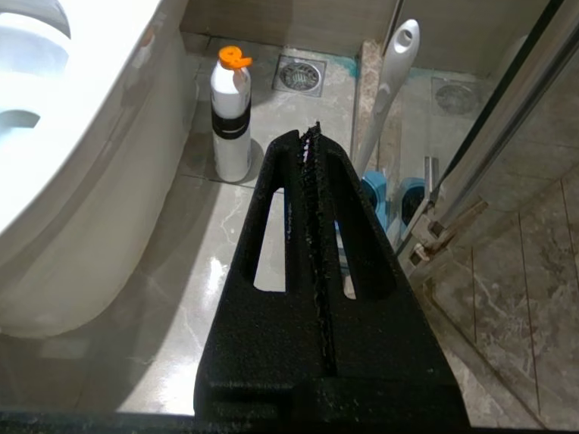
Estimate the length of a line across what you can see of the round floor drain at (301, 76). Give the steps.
Actual size ≈ 7.6 cm
Opposite edges: (280, 76), (319, 76)
Size in the image = 319 - 280 = 39 px
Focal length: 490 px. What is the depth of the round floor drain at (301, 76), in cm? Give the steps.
Depth = focal length * actual size / size in the image = 490 * 7.6 / 39 = 95.5 cm
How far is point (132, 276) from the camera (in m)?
0.724
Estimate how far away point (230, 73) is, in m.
0.622
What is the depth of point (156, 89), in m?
0.665
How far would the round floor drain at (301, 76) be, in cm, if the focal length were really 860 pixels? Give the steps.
Depth = focal length * actual size / size in the image = 860 * 7.6 / 39 = 167.6 cm
